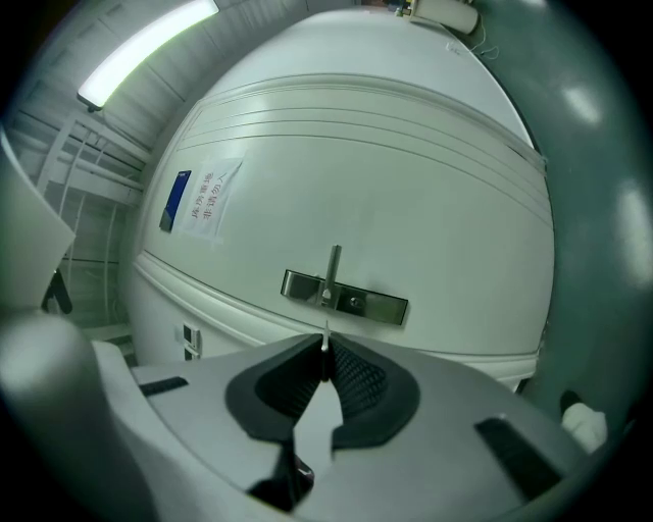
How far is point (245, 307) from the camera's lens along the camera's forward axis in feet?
1.375

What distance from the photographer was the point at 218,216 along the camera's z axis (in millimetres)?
450

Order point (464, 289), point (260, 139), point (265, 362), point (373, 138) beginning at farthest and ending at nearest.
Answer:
point (260, 139) → point (373, 138) → point (464, 289) → point (265, 362)

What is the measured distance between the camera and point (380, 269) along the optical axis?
382mm

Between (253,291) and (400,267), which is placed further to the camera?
(253,291)

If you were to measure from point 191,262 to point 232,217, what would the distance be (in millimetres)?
240

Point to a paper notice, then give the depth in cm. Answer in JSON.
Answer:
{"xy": [209, 201], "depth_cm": 46.0}

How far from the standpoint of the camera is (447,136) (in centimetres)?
37.6

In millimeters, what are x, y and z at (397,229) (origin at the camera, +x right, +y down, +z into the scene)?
(185, -77, 383)

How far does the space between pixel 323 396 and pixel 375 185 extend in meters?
0.639

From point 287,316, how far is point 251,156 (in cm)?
54.5

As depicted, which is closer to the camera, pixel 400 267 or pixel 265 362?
pixel 265 362

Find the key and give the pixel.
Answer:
[324, 345]

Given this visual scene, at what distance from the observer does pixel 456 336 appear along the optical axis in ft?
1.126

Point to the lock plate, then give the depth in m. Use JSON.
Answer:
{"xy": [345, 297], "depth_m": 0.377}

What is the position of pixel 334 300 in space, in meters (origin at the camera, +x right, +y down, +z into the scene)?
(0.018, 0.104, 0.378)

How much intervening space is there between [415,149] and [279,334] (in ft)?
2.282

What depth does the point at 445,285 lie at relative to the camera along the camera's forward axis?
35.8 cm

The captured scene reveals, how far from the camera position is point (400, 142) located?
39.5 cm

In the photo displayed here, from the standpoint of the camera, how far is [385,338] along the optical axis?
1.212 feet
